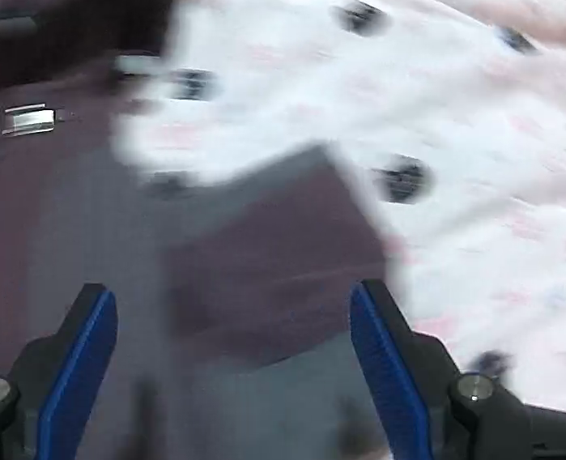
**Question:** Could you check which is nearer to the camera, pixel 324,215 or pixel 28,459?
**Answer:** Pixel 28,459 is the nearer one.

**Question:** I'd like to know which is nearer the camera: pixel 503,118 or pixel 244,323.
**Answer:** Closer: pixel 244,323

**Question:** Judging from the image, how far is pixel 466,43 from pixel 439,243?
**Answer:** It comes to 17.6 centimeters.

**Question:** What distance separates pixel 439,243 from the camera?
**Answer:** 27.4 centimeters or so.

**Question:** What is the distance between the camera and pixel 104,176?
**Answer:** Roughly 24.1 centimeters.

